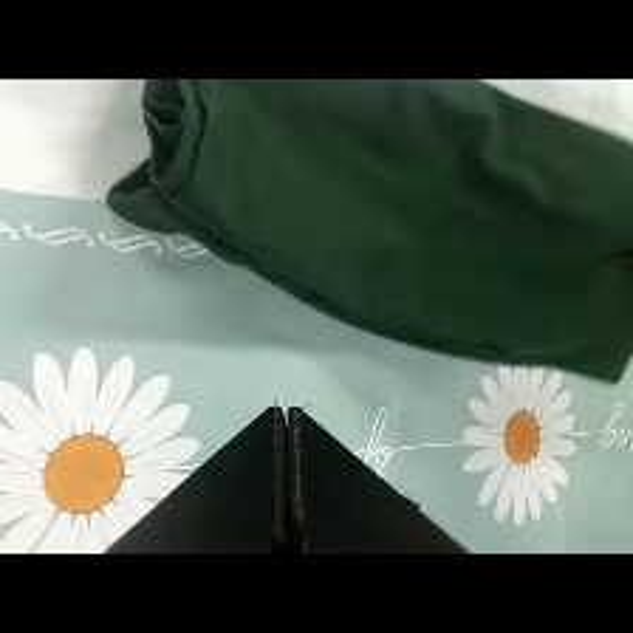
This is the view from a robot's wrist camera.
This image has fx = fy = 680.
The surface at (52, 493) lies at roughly 31.8 cm from the camera.
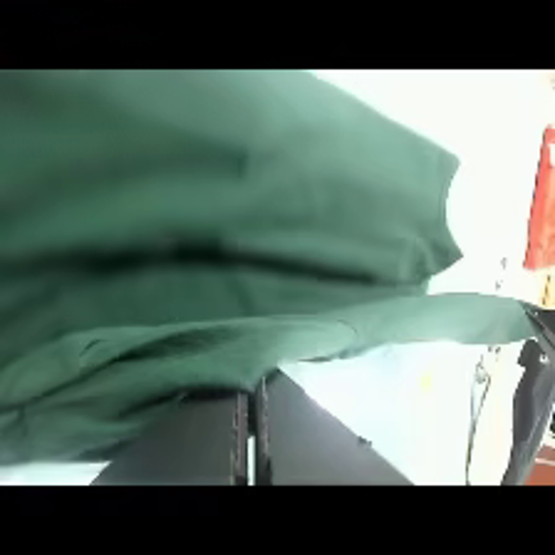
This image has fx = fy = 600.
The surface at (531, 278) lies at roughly 120.8 cm from the camera.
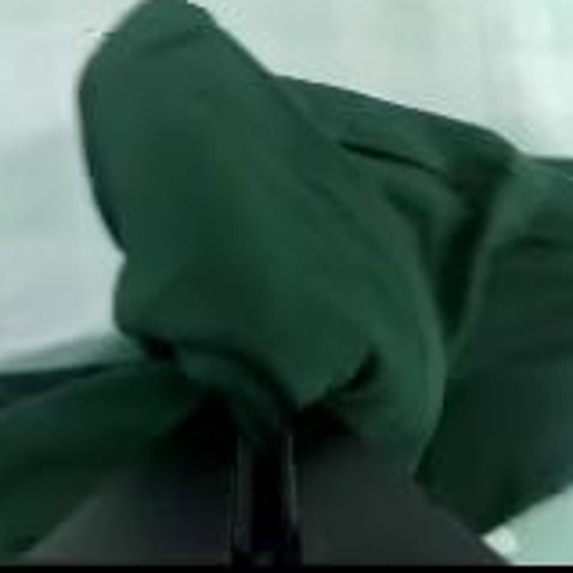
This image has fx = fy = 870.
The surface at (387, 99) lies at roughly 46.9 cm from the camera.
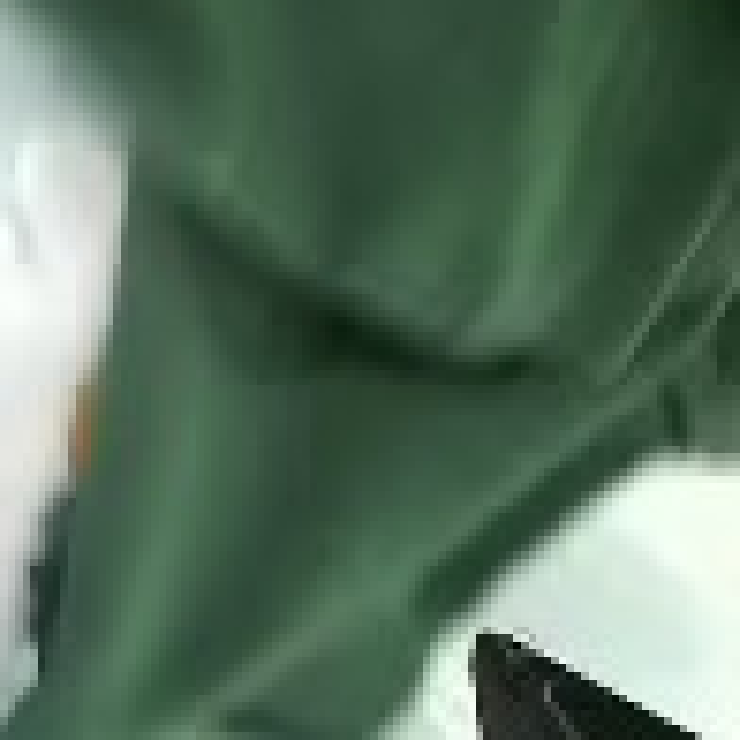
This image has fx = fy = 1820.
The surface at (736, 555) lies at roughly 43.4 cm from the camera.
